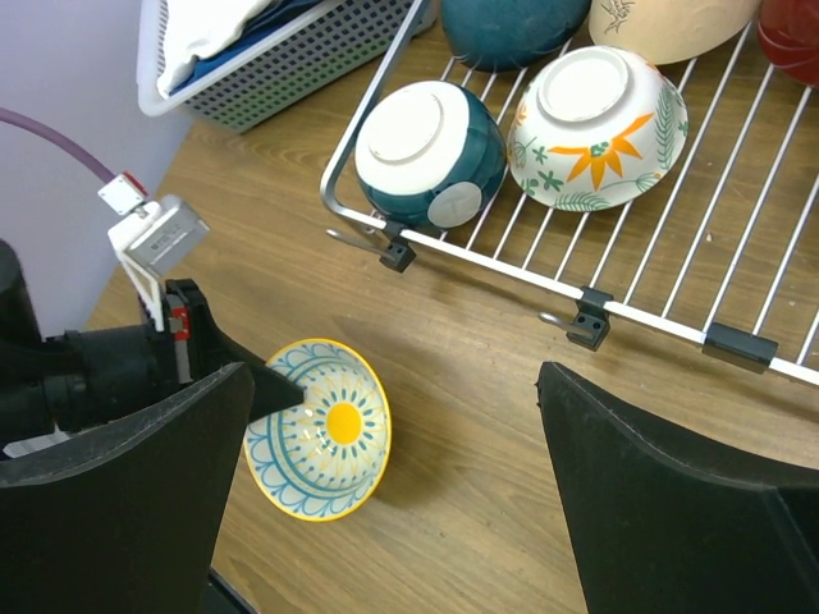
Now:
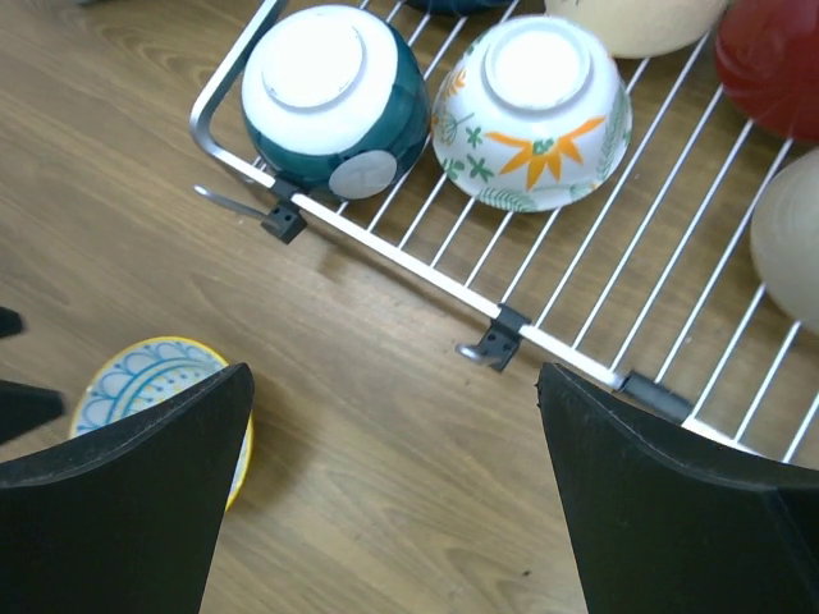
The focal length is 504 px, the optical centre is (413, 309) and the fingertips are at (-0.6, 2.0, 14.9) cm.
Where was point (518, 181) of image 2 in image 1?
[586, 184]
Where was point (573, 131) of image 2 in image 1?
[625, 130]
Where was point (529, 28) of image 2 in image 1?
[572, 59]
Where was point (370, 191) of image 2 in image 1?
[463, 218]
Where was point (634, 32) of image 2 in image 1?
[673, 40]
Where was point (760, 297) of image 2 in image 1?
out of view
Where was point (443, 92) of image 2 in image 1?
[512, 129]
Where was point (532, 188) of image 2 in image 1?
[600, 187]
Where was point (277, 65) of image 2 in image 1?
[378, 134]
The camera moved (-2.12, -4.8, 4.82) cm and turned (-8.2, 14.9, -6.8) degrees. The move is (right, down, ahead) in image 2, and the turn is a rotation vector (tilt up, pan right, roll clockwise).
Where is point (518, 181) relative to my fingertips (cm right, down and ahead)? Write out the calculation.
Same point in image 1: (586, 184)
Lens distortion: small
With the camera's turn undone = (586, 184) rotated by (8.2, -14.9, 6.8) degrees = (470, 127)
Parallax in y = 127 - 181 = -54 px
Pixels from centre = 127 - 309 = -182 px
Depth = (focal length · move down - pixels from centre · move ahead) / parallax = (504 · (-4.8) - (-182) · 4.82) / (-54) = (-2419.2 - (-877.24)) / (-54) = -1541.96 / (-54) = 28.6 cm
Right of the camera = (x - centre x) · depth / focal length = (518 - 413) · 28.6 / 504 = 6.0 cm
Down from the camera = (y - centre y) · depth / focal length = (181 - 309) · 28.6 / 504 = -7.3 cm
Offset = (right, down, depth) - fingertips = (6.0, -7.3, 28.6) - (-0.6, 2.0, 14.9) = (6.6, -9.3, 13.7) cm
Between the fingers? no
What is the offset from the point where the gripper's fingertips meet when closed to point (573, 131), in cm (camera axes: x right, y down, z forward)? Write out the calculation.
Same point in image 1: (625, 130)
Lens distortion: small
With the camera's turn undone = (625, 130) rotated by (8.2, -14.9, 6.8) degrees = (514, 80)
Parallax in x = 514 - 573 = -59 px
Pixels from centre = 514 - 413 = 101 px
Depth = (focal length · move right - pixels from centre · move ahead) / parallax = (504 · (-2.12) - 101 · 4.82) / (-59) = (-1068.48 - 486.82) / (-59) = -1555.3 / (-59) = 26.4 cm
Right of the camera = (x - centre x) · depth / focal length = (573 - 413) · 26.4 / 504 = 8.4 cm
Down from the camera = (y - centre y) · depth / focal length = (131 - 309) · 26.4 / 504 = -9.3 cm
Offset = (right, down, depth) - fingertips = (8.4, -9.3, 26.4) - (-0.6, 2.0, 14.9) = (9.0, -11.3, 11.5) cm
Between the fingers? no
